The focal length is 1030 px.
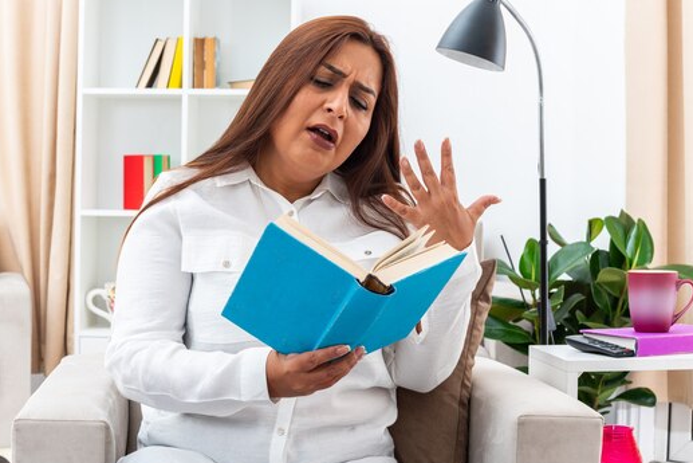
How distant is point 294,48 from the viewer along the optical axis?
1.66 meters

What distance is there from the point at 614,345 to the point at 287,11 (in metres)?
2.44

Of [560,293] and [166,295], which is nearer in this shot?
[166,295]

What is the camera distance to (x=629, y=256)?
3000mm

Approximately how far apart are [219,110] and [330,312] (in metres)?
2.82

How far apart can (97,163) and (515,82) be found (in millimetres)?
1643

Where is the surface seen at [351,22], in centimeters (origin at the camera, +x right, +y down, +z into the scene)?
(1, -34, 168)

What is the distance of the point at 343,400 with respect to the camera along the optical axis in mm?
1576

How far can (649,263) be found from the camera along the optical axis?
303 centimetres

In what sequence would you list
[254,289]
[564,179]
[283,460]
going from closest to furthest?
[254,289], [283,460], [564,179]

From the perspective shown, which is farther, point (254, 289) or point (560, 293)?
point (560, 293)

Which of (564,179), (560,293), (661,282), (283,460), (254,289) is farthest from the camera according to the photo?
(564,179)

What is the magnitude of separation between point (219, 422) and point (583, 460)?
0.55 m

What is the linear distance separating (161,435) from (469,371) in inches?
21.2

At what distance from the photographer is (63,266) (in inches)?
155

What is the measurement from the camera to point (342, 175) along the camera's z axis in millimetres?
1806

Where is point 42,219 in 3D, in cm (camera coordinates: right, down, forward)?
(-117, -5, 395)

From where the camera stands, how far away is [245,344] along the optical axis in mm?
1552

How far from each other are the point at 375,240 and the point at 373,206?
0.09m

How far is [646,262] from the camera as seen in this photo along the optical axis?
299 centimetres

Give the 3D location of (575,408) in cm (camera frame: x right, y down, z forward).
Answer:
(35, 27, 157)

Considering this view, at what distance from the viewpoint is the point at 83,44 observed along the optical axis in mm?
3772

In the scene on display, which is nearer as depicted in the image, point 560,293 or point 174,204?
point 174,204
